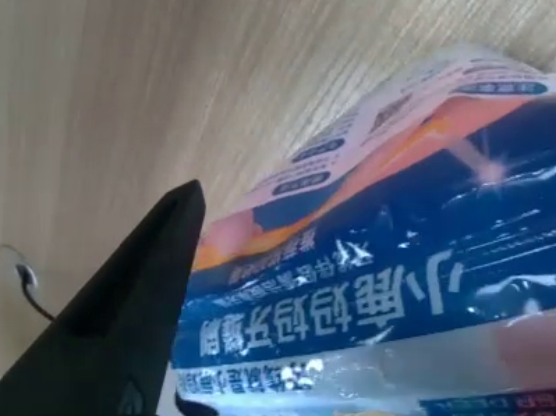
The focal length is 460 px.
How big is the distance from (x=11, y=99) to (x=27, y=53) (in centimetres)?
5.0

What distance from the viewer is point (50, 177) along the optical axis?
37.2 centimetres

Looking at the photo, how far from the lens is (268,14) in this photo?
0.666ft

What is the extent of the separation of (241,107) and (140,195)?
11.6 centimetres

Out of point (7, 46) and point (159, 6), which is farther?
point (7, 46)

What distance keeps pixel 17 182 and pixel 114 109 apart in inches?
6.55

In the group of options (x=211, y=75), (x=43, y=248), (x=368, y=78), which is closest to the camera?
(x=368, y=78)

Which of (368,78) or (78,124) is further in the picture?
(78,124)

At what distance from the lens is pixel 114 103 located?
11.48 inches

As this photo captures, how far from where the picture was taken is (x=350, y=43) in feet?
0.60

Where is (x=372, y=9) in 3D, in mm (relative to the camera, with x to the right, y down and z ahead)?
(37, -78, 173)

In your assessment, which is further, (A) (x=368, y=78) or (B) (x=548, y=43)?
(A) (x=368, y=78)

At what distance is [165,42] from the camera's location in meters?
0.25

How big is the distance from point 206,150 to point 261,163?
0.04 meters

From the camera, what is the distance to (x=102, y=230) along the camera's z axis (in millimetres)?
357

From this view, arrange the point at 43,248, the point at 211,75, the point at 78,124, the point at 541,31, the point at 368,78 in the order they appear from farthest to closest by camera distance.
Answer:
the point at 43,248
the point at 78,124
the point at 211,75
the point at 368,78
the point at 541,31

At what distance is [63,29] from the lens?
0.29 metres

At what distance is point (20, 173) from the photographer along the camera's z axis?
1.304 ft

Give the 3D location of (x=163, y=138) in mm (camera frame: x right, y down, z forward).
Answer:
(-65, -41, 276)

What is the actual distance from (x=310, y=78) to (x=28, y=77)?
0.23 meters

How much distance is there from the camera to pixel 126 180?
315mm

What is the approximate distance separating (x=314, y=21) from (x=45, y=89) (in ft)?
0.73

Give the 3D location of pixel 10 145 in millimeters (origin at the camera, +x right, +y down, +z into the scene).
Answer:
(-209, -49, 388)
